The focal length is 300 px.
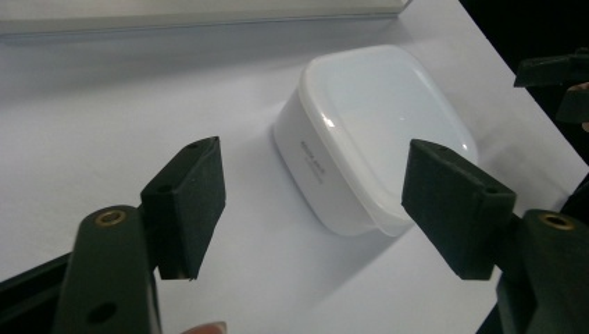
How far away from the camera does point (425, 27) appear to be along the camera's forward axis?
41.9 cm

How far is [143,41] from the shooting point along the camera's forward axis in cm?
21.0

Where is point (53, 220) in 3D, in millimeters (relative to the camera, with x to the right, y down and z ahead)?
(-116, 26, 145)

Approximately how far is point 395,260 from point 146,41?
0.242m

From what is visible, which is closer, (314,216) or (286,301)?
(286,301)

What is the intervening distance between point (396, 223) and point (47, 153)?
0.614 ft

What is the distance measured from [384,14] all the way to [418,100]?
214 mm

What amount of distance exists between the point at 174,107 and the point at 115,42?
0.059m

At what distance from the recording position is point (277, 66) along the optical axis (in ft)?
0.849

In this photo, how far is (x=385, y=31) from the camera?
36.5 centimetres

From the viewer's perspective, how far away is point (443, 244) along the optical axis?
9.0 centimetres

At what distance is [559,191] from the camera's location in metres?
0.390

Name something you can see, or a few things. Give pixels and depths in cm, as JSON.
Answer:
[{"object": "white box", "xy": [378, 131], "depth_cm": 18.1}]

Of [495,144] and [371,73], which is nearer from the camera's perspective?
[371,73]

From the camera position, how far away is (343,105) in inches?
6.95

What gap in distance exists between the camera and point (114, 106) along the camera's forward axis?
18.2 cm

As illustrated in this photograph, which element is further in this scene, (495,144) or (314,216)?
(495,144)

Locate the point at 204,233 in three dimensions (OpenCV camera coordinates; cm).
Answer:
(-2.6, 2.0, 8.9)
